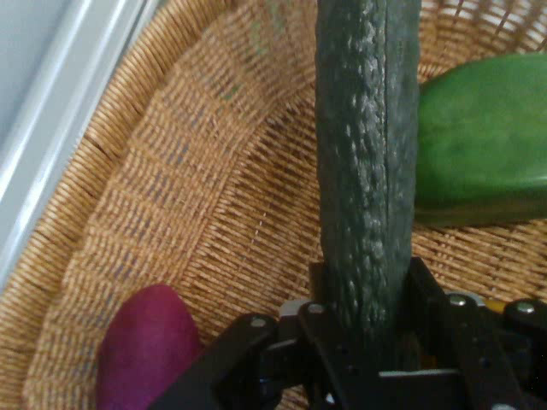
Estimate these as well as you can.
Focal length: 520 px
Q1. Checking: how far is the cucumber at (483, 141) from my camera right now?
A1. 20.4 cm.

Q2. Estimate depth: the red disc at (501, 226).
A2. I don't see a red disc.

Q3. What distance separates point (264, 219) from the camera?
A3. 27.6 cm.

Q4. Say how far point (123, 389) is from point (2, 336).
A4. 5.6 cm.

